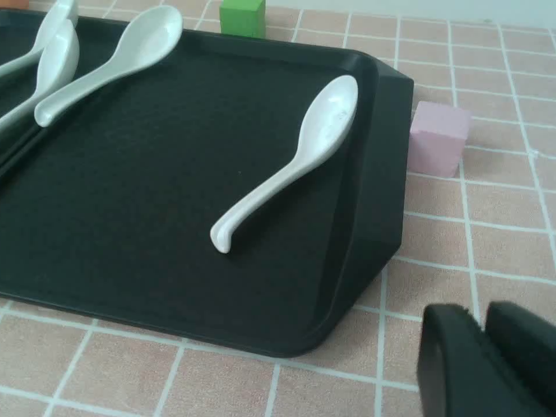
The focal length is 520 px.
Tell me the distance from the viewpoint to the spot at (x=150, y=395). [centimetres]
24.2 centimetres
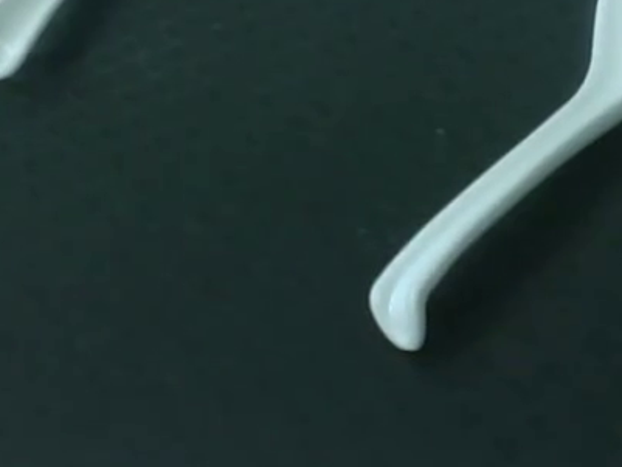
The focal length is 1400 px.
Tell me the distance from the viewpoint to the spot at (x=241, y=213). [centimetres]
34.8 centimetres
